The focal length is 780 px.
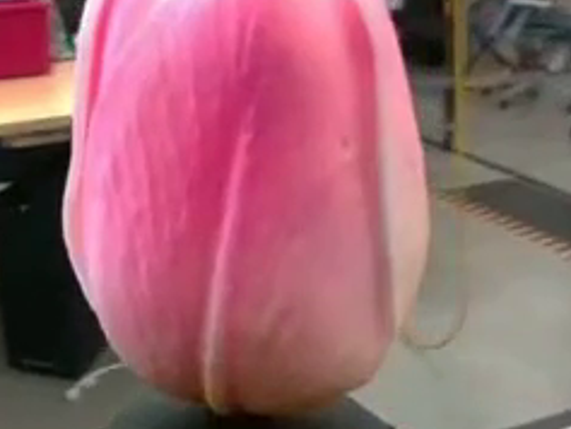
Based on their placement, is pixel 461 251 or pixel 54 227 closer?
pixel 54 227

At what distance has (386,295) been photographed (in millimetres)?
83

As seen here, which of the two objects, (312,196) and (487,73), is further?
(487,73)

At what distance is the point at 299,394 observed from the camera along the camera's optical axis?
0.264 feet

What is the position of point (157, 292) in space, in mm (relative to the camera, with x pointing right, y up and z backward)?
(-13, -8, -78)

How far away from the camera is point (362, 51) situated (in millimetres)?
79

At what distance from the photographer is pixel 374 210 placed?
8.0 cm

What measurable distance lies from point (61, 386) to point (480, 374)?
1.230 m

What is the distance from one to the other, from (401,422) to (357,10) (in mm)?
2182

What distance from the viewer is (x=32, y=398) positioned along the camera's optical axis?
7.089ft

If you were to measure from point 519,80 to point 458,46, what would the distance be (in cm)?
139.3

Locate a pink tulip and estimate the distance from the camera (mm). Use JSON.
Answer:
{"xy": [244, 153], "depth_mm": 74}

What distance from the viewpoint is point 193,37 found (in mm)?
75

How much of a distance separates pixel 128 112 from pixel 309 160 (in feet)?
0.062

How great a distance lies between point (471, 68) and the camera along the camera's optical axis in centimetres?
572.8

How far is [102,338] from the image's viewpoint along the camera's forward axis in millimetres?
2410

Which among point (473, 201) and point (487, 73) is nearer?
point (473, 201)

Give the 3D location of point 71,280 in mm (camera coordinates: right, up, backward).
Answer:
(-617, -190, -2173)
